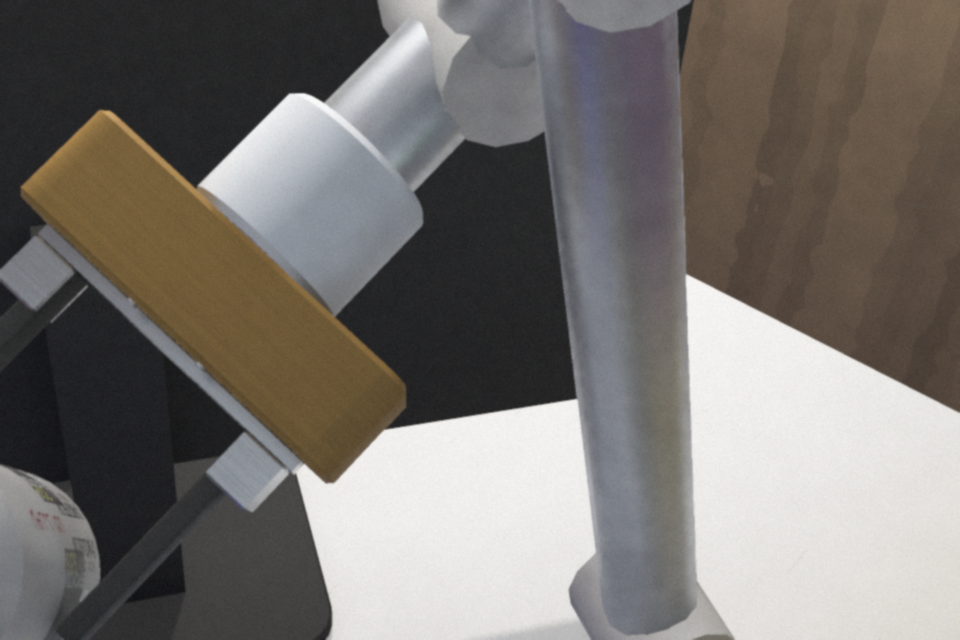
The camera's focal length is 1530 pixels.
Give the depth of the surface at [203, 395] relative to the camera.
0.843 m.
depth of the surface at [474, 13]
0.538 m.
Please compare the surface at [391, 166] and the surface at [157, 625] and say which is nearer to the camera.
The surface at [391, 166].
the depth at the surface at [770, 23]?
1.361 m.
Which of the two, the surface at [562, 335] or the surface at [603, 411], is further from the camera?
The surface at [562, 335].
